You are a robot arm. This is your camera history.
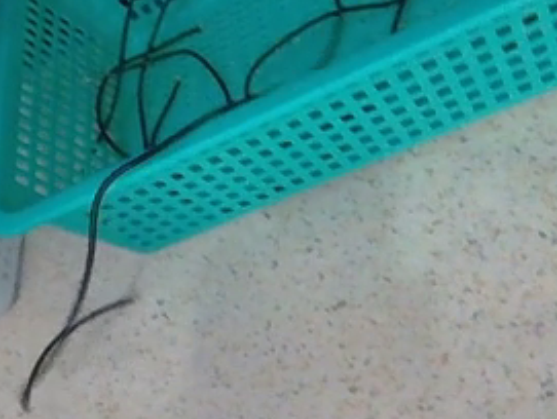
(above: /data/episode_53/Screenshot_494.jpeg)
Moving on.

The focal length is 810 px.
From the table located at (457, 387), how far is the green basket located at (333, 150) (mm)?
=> 126 millimeters
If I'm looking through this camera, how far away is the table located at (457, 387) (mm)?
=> 364 millimeters
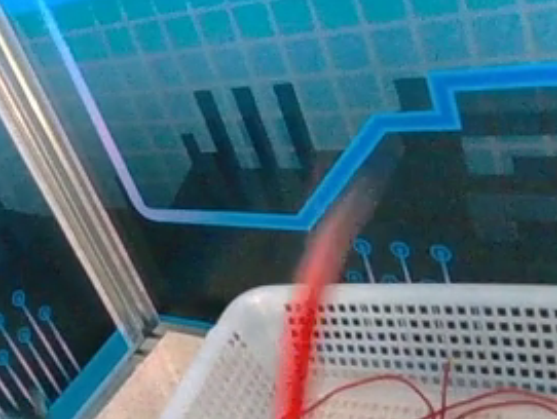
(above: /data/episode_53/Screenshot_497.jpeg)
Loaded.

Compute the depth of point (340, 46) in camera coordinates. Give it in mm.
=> 636 millimeters
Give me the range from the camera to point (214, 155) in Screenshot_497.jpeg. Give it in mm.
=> 776 millimeters
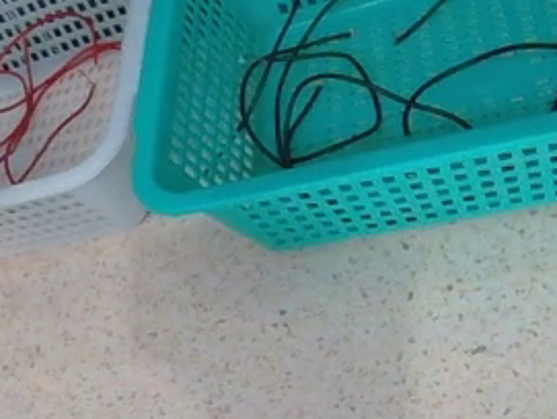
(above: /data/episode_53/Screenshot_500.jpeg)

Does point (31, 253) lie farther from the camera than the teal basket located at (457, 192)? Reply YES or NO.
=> YES
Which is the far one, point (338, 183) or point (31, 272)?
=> Point (31, 272)
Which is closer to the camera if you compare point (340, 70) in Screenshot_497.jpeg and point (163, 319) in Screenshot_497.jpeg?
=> Point (340, 70) in Screenshot_497.jpeg
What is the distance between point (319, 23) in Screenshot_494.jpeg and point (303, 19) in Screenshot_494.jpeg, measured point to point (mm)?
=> 14 millimeters
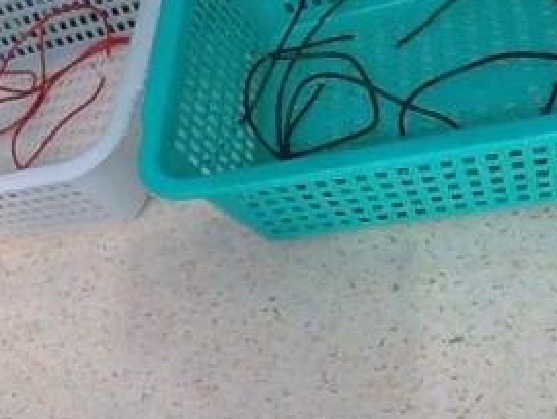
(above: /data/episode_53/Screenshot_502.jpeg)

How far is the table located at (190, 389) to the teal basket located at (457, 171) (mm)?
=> 194 millimeters
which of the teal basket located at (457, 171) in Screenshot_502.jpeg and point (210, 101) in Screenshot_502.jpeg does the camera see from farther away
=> Point (210, 101) in Screenshot_502.jpeg
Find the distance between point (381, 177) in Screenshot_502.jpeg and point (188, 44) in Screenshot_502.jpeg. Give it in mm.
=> 166 millimeters
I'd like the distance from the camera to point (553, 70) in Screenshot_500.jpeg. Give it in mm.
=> 499 millimeters
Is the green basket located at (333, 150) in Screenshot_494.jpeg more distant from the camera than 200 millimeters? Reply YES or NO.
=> YES
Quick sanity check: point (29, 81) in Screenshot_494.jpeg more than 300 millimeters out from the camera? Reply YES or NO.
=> YES
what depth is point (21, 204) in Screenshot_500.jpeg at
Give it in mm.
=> 451 millimeters
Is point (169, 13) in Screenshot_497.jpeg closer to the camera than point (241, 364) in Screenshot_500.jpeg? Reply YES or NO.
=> NO
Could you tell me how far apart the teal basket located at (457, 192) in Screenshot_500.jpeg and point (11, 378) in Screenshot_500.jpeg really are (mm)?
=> 301 millimeters
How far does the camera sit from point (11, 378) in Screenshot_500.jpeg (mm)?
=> 510 millimeters
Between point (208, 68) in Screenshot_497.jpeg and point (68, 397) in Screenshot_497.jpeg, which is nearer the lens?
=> Point (208, 68) in Screenshot_497.jpeg
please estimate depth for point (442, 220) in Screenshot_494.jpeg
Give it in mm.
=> 408 millimeters
